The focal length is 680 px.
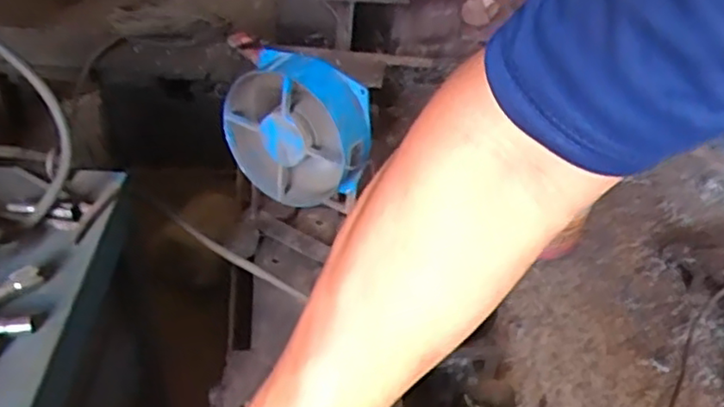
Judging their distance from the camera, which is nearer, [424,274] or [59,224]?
[424,274]

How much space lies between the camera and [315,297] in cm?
37.1

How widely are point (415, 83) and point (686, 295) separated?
1065 mm

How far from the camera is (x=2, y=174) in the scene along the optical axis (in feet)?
2.643

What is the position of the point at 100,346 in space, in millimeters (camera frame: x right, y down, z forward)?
(-338, 184, 874)

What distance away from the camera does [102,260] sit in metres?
0.864

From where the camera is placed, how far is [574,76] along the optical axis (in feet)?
0.908

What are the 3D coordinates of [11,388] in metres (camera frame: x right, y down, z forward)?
(-0.326, 0.172, 0.630)

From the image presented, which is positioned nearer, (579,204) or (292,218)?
(579,204)

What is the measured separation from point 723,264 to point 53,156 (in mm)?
1618

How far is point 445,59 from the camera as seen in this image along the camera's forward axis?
2485mm

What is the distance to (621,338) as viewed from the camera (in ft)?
5.194

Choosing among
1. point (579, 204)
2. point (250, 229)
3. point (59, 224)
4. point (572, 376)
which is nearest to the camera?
point (579, 204)

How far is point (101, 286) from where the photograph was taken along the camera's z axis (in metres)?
0.873

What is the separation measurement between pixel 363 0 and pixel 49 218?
1.573 metres

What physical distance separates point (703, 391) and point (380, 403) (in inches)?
53.88

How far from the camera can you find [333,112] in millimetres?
914

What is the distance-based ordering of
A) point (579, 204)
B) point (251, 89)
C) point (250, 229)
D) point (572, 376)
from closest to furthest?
1. point (579, 204)
2. point (251, 89)
3. point (250, 229)
4. point (572, 376)

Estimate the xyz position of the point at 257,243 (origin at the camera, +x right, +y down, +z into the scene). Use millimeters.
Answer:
(-171, 65, 1105)

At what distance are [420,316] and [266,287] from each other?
2.259ft

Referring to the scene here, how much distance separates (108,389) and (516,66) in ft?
2.487

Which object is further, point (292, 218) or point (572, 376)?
point (572, 376)

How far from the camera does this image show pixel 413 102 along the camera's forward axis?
2310 millimetres
